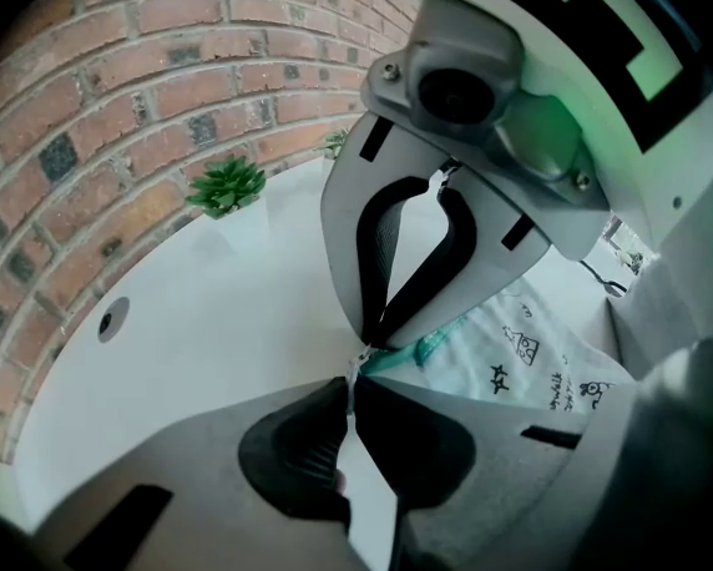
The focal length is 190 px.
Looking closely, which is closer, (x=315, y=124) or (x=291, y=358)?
(x=291, y=358)

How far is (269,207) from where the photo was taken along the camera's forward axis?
0.760ft

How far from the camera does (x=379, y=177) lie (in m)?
0.08

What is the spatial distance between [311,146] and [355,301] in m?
0.39

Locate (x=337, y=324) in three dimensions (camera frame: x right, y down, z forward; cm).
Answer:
(-1.4, 2.8, 13.3)

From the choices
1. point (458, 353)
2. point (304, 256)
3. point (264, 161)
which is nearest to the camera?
point (458, 353)

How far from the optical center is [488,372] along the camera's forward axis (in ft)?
0.30

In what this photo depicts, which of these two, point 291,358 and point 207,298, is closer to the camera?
point 291,358

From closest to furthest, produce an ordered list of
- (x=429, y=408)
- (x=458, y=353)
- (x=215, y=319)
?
(x=429, y=408) → (x=458, y=353) → (x=215, y=319)

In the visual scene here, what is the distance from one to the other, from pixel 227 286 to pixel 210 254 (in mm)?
61

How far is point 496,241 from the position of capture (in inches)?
2.97

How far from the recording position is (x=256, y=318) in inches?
5.21

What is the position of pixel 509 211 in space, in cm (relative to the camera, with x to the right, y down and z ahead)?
(6.8, -3.3, 6.8)

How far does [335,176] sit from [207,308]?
14.7cm

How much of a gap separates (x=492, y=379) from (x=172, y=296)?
265mm

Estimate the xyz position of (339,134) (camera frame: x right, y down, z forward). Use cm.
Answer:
(-2.1, -20.7, 21.6)

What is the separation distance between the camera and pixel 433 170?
0.07m

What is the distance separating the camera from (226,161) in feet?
0.41

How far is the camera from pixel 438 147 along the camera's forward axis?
6.7 centimetres

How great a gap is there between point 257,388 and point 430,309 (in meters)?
0.12

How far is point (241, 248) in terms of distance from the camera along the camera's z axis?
170 millimetres

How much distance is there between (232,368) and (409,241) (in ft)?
0.64

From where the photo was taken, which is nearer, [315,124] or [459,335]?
[459,335]
